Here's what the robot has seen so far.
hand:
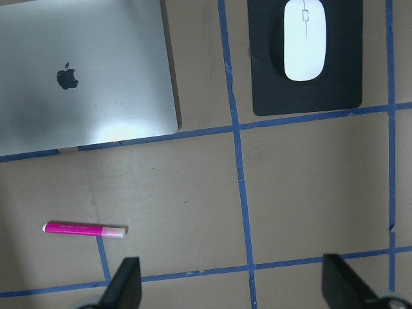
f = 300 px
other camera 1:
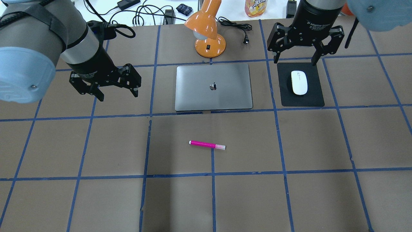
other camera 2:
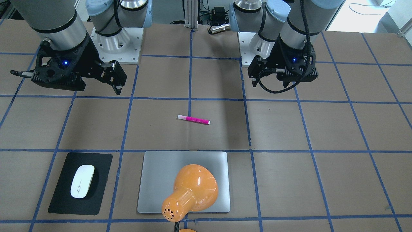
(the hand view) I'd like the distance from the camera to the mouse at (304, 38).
41.7 centimeters
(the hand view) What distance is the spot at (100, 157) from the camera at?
47.3 centimeters
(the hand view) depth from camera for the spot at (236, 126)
46.2 centimeters
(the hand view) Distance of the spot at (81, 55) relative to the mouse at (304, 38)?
32.1 centimeters
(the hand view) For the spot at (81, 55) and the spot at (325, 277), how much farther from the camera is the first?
29.5 centimeters
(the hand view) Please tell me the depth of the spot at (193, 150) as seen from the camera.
47.0 centimeters
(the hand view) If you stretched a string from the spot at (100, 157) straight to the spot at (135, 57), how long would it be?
16.5 centimeters
